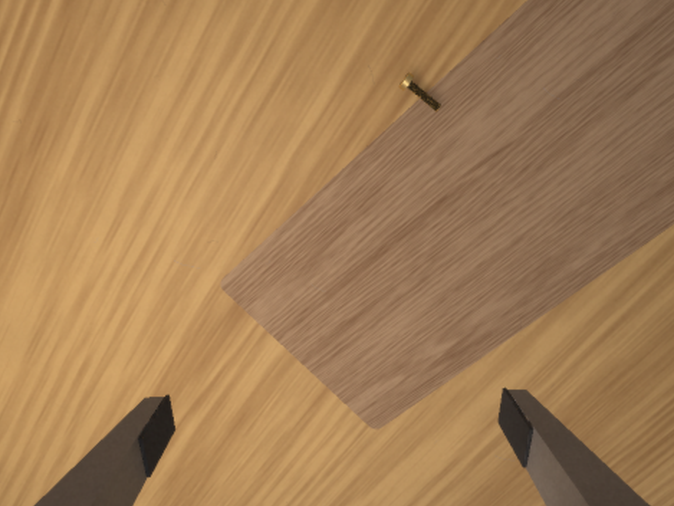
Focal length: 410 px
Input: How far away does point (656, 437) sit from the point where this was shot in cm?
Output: About 37.4 centimeters
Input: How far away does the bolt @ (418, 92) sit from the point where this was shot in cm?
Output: About 28.5 centimeters
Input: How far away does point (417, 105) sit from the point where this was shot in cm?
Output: About 29.5 centimeters
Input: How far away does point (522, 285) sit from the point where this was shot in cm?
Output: About 33.2 centimeters
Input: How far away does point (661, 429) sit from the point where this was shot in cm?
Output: About 37.1 centimeters
